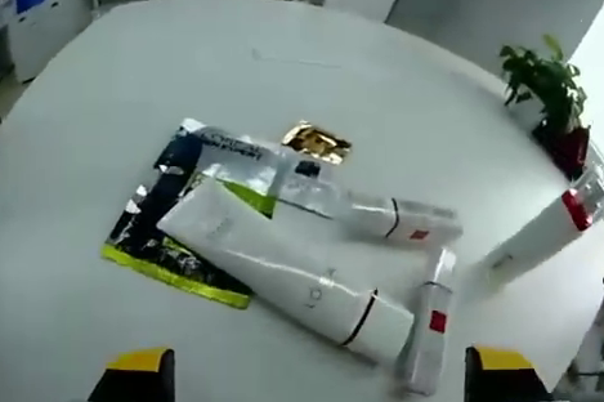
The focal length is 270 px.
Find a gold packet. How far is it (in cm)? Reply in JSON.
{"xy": [314, 143], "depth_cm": 27.7}
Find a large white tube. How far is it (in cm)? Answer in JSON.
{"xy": [287, 275], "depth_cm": 16.9}
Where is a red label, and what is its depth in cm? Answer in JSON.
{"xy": [438, 321], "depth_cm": 17.3}
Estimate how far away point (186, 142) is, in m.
0.228
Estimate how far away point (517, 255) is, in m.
0.210
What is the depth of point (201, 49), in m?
0.355
